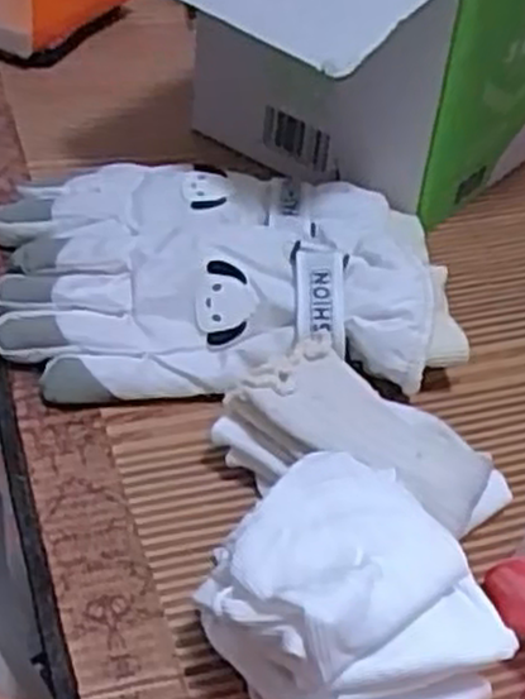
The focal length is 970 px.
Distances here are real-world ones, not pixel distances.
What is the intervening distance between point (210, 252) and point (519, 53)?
10.11 inches

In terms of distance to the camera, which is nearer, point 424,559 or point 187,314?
point 424,559

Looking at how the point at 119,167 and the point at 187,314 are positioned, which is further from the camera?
the point at 119,167

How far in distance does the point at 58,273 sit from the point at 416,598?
0.29 m

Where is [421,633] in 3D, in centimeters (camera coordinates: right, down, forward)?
(5.9, 10.6, 35.7)

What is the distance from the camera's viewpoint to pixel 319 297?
20.51 inches

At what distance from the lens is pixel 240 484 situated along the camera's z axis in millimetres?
486

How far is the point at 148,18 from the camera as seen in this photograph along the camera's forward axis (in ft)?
3.00

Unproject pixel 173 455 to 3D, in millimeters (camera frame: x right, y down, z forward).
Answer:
(-46, 55, 502)

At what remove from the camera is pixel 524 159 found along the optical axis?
0.75 metres

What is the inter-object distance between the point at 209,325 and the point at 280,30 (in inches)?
6.27

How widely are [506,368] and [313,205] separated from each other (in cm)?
15.8

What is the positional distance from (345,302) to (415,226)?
155mm

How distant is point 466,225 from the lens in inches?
27.51

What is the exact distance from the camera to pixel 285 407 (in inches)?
18.66

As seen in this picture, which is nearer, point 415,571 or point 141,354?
point 415,571

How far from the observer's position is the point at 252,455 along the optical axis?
1.560 feet

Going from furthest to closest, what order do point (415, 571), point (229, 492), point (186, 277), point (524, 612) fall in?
point (186, 277) → point (229, 492) → point (524, 612) → point (415, 571)

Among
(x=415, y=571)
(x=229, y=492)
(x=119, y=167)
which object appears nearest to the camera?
(x=415, y=571)

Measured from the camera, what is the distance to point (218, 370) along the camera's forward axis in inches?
20.60

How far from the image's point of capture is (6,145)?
720mm

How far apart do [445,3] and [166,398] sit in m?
0.26

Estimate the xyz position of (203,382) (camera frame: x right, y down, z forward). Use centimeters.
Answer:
(-3.2, 1.8, 52.2)
